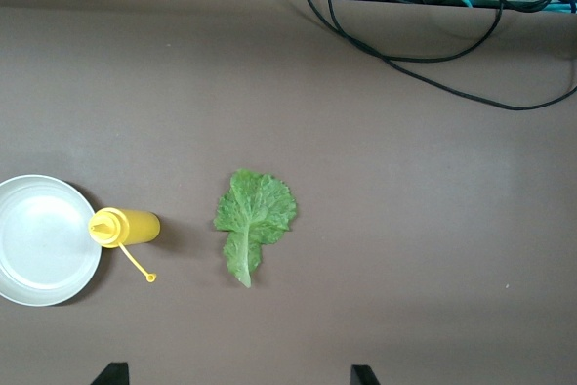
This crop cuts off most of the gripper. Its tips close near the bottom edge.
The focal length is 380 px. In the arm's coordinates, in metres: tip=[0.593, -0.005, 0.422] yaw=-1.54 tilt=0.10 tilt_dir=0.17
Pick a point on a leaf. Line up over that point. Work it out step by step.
Leaf: pixel (258, 209)
Going straight down, the gripper lands at: (262, 269)
Error right in the image ≈ -0.004 m
Error up in the image ≈ 0.092 m
Image right, in the arm's axes = (cos(yaw), sin(yaw)) = (cos(-1.54), sin(-1.54)) = (0.031, -1.000)
Image up, in the arm's axes = (-sin(yaw), cos(yaw)) = (1.000, 0.031)
Move = error right * image right + error up * image up = -0.004 * (0.031, -1.000) + 0.092 * (1.000, 0.031) = (0.092, 0.007) m
Target = tip + move = (0.593, -0.005) + (0.092, 0.007) = (0.685, 0.002) m
Length of the move = sqrt(0.092^2 + 0.007^2) = 0.092 m
Lined up before the move (within 0.02 m)? 0.092 >= 0.02, so no
